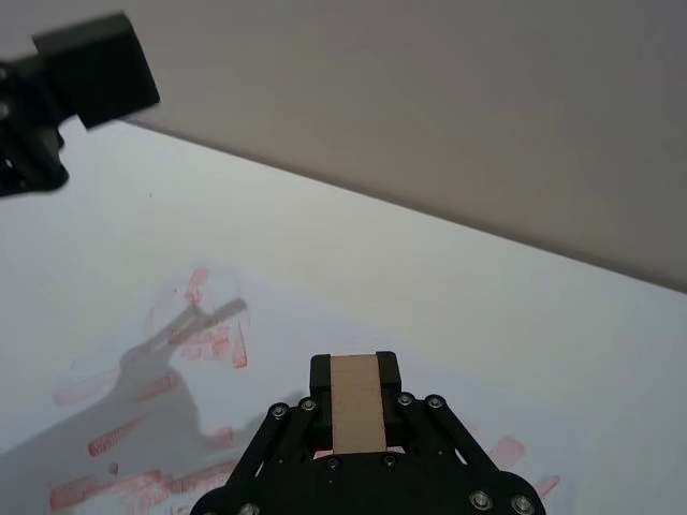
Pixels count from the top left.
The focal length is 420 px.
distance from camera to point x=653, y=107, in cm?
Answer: 23.9
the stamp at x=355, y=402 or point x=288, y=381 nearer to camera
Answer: stamp at x=355, y=402
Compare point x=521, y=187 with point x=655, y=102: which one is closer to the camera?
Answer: point x=655, y=102
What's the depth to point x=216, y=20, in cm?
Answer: 34.9
